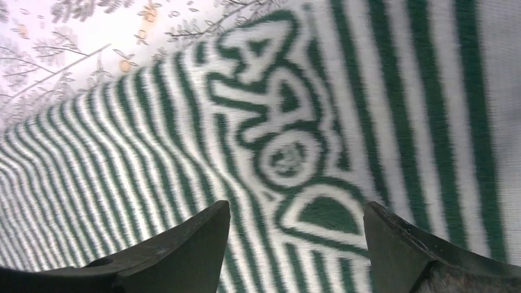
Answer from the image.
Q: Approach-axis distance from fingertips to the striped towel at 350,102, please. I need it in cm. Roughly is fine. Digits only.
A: 5
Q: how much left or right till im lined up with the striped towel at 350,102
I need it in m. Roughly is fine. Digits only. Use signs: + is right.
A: +0.03
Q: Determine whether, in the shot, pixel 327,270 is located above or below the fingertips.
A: below
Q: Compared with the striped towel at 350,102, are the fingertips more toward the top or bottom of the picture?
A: bottom
